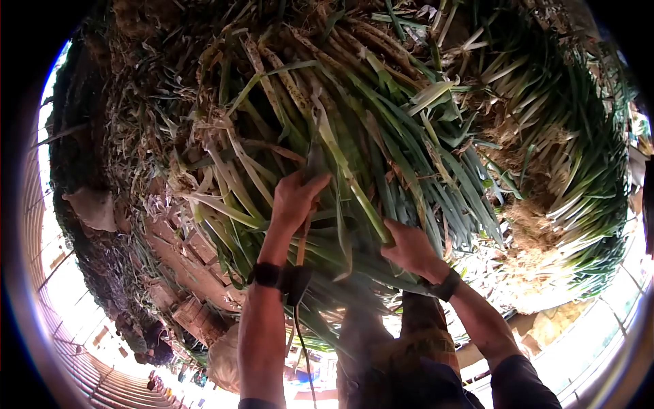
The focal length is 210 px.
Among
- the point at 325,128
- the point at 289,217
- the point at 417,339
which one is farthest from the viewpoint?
the point at 417,339

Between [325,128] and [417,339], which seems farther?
[417,339]

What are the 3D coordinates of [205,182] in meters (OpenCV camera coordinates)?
(-0.415, -0.078, 0.539)

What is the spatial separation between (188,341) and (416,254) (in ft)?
9.73

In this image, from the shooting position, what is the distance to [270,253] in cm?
30.8

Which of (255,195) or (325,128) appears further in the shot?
(255,195)

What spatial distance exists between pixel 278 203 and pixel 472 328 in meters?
0.43

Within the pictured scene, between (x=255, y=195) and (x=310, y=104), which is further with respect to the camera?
(x=255, y=195)

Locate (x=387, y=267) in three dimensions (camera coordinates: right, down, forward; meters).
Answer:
(0.142, 0.183, 0.613)

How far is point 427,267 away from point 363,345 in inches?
17.08

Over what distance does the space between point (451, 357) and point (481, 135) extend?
92.6 centimetres

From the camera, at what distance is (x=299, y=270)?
1.063 ft

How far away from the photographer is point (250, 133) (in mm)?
550

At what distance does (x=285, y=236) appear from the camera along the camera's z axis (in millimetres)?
325

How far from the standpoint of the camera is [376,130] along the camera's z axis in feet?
1.57

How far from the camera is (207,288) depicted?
151.4 centimetres

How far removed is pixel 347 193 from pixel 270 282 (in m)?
0.24

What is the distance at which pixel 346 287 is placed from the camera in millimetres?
616

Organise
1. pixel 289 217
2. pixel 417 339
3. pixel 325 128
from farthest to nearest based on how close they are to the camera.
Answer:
pixel 417 339, pixel 325 128, pixel 289 217

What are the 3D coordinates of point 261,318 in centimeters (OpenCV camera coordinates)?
(-12.0, 16.5, 26.5)

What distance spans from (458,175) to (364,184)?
25.5cm

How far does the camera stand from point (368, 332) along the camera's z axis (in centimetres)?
61.9

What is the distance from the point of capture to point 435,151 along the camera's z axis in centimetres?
45.3
